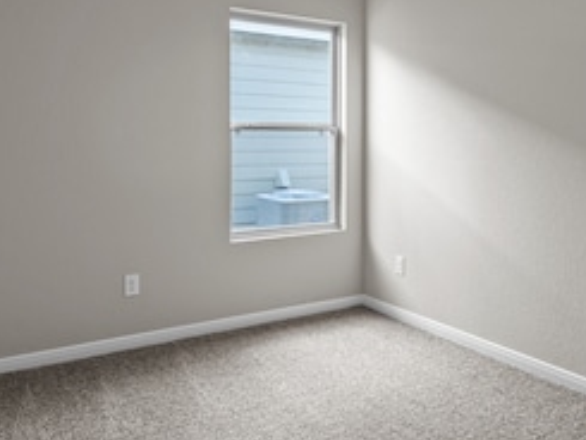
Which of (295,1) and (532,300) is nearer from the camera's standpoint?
(532,300)

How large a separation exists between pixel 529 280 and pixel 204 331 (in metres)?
1.95

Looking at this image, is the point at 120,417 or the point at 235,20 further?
the point at 235,20

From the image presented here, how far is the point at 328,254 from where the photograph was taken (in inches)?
178

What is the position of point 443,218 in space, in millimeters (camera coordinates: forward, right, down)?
(3889, 936, -25)

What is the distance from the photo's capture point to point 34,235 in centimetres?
359

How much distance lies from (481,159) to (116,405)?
2.22m

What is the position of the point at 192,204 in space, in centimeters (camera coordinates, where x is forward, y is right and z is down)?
(400, -58, -12)

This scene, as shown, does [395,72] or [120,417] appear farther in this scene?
[395,72]

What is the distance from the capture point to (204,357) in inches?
147

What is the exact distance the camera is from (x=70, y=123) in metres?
3.59

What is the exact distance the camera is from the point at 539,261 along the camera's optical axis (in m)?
3.25

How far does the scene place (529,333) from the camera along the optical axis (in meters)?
3.36

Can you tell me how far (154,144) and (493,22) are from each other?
2061mm

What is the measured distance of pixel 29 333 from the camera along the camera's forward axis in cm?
365

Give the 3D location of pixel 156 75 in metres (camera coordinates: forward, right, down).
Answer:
(3.79, -0.77, -0.86)

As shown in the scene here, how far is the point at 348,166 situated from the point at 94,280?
178 centimetres

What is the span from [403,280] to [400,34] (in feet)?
5.34

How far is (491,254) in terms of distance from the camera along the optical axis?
11.7 ft

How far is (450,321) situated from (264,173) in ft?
4.97

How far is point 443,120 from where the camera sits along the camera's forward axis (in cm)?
381
